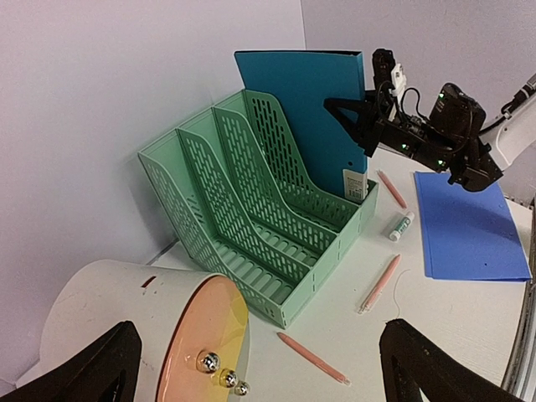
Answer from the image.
hand lined up w/ the folder seen at (306,100) to within 4cm? no
Depth of the folder seen at (306,100) from the viewer? 45.0cm
